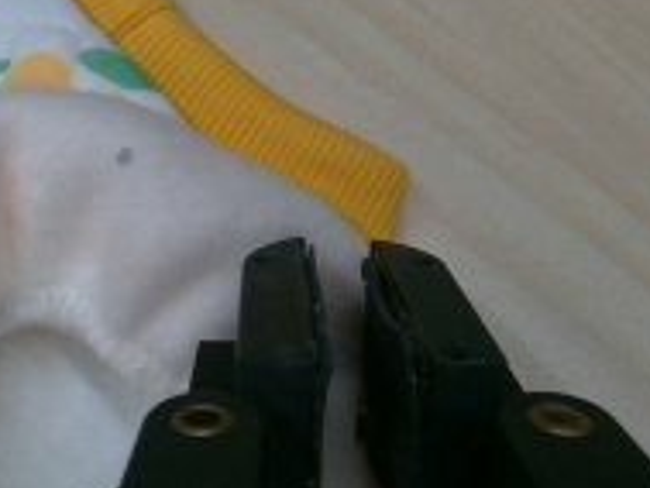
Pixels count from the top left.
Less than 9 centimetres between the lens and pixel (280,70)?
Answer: nope
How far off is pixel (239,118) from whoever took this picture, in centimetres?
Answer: roughly 10.6 centimetres
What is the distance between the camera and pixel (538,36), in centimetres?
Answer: roughly 14.8 centimetres
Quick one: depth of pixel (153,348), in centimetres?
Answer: roughly 8.9 centimetres
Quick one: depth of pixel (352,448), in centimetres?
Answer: roughly 9.5 centimetres
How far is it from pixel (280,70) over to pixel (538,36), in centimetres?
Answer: roughly 5.0 centimetres
